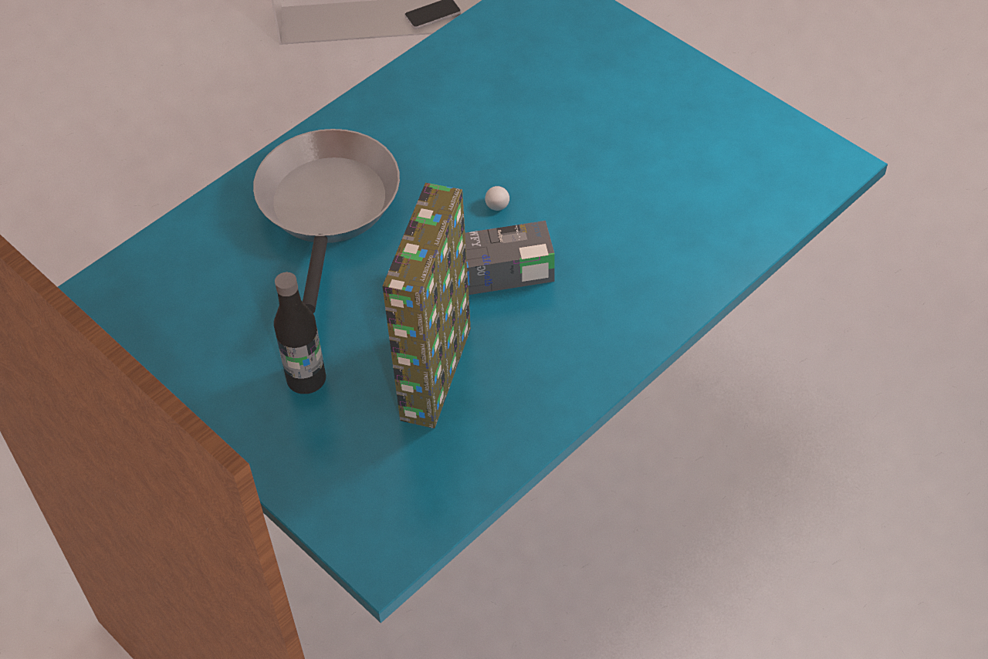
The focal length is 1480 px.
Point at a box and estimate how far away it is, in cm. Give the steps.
Pixel: (509, 257)
Endpoints: (504, 227), (513, 287)
Span in pixels = √((513 − 504)² + (287 − 227)²) = 61 px
Real span ≈ 9.5 cm
Depth = focal length × real span ÷ span in pixels = 1480 × 9.5 ÷ 61 = 230.5 cm
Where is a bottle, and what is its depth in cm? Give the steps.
Pixel: (297, 338)
Endpoints: (276, 336), (317, 328)
Span in pixels = √((317 − 276)² + (336 − 328)²) = 42 px
Real span ≈ 5.8 cm
Depth = focal length × real span ÷ span in pixels = 1480 × 5.8 ÷ 42 = 204.4 cm
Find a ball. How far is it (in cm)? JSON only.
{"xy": [497, 198], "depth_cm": 240.7}
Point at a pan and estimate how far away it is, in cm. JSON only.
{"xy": [326, 190], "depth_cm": 246.8}
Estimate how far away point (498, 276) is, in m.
2.306
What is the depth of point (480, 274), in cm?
229.4
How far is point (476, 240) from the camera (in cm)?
230.9
